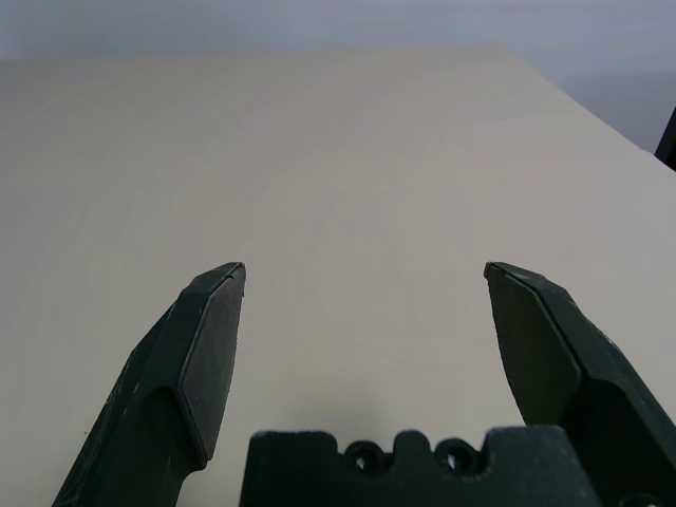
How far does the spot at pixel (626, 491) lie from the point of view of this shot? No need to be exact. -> 7 centimeters.
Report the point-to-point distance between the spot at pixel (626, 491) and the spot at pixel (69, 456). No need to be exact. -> 21 centimeters.
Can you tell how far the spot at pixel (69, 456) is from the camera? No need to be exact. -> 18 centimeters.
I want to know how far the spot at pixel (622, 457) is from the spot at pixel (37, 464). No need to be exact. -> 22 centimeters.
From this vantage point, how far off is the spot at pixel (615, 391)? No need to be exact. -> 7 centimeters.
